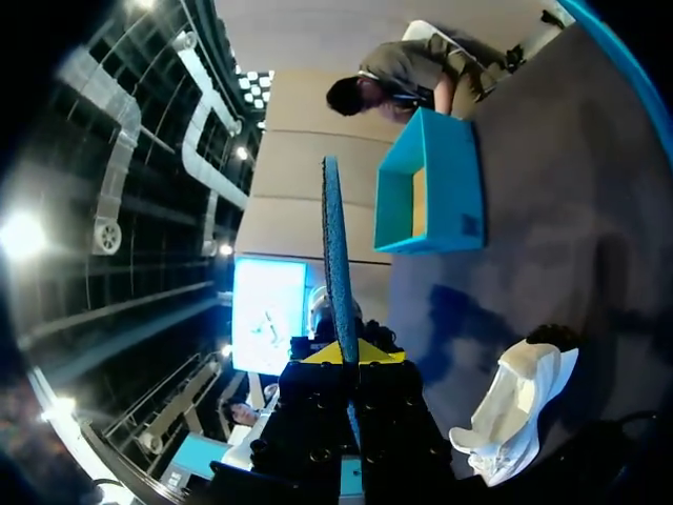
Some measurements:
> Please give distance of the point at 243,334 from the point at 242,133. Give it in meters. No need to be exact.
About 5.5 meters
> Can you tell me whether the point at 278,179 or the point at 242,133 is closer to the camera?
The point at 278,179
> what is distance of the point at 363,168 to the camera
Give it in meters. No need to be exact.
About 2.3 meters
